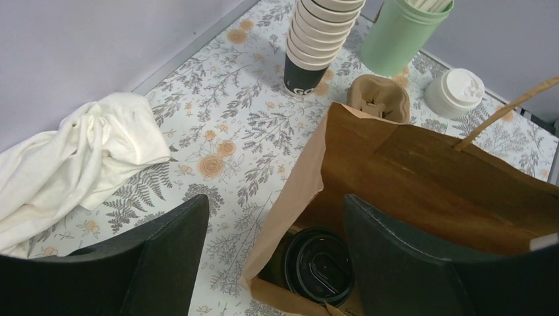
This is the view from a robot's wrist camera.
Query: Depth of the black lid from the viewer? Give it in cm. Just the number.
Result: 30.9
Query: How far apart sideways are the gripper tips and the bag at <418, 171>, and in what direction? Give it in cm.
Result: right by 10.7
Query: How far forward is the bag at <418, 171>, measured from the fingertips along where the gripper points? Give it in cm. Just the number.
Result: 5.1
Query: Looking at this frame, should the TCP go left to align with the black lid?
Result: no
